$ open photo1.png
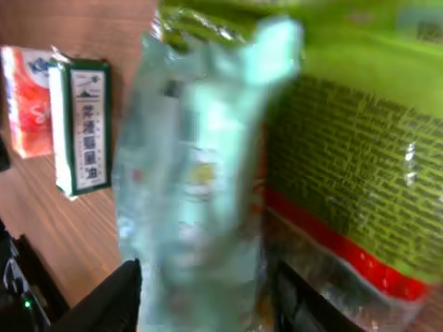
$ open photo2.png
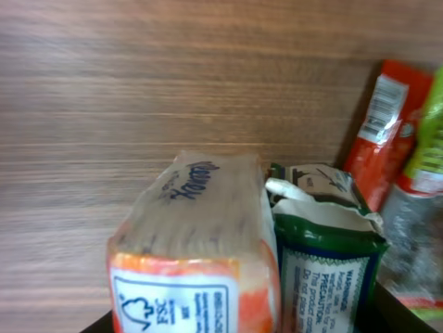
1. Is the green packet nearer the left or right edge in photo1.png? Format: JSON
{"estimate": "left"}
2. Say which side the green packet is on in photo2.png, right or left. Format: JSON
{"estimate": "right"}
